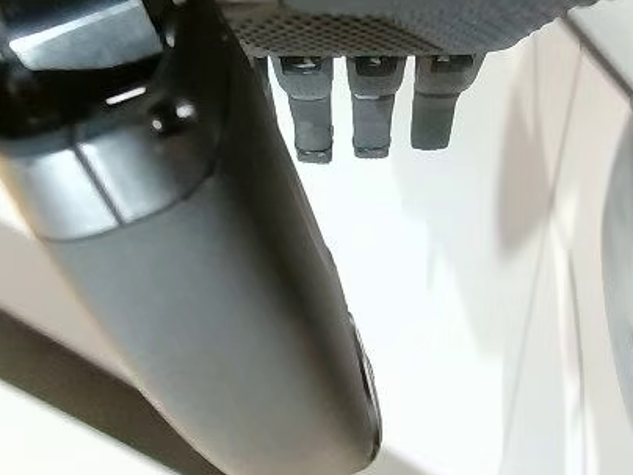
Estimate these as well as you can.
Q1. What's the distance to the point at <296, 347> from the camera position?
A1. Looking through the camera, the point at <296, 347> is about 6.6 cm away.

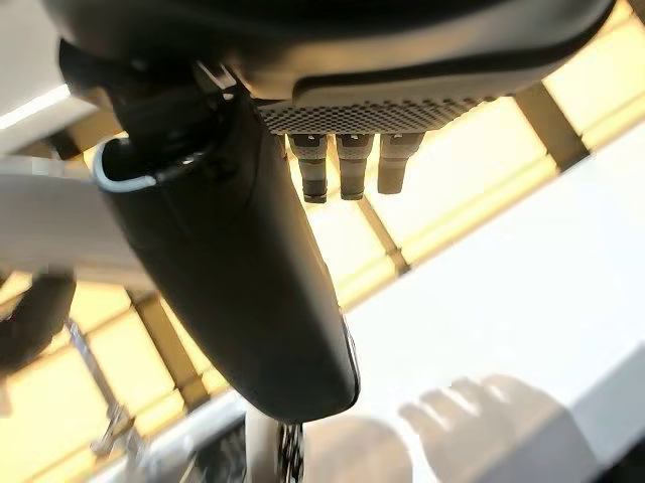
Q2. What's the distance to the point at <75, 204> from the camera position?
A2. Looking through the camera, the point at <75, 204> is about 16.1 cm away.

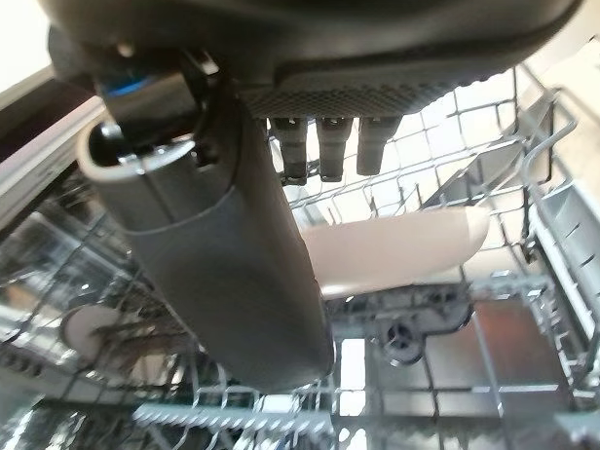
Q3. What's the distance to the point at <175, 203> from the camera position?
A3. Looking through the camera, the point at <175, 203> is about 5.1 cm away.

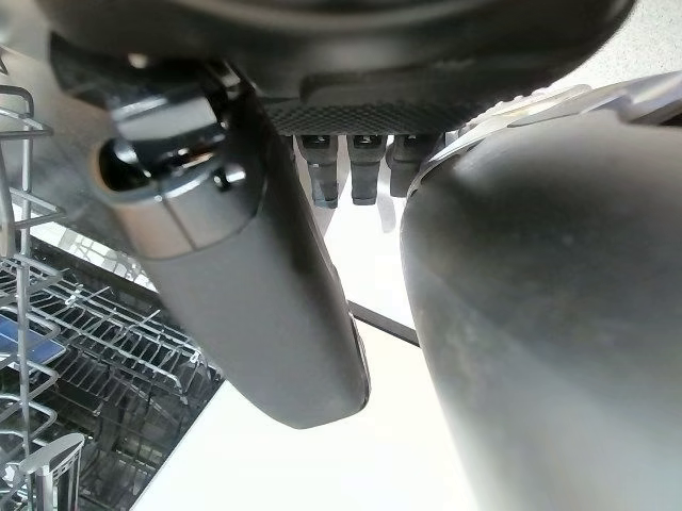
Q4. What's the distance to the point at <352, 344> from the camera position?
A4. Looking through the camera, the point at <352, 344> is about 8.1 cm away.

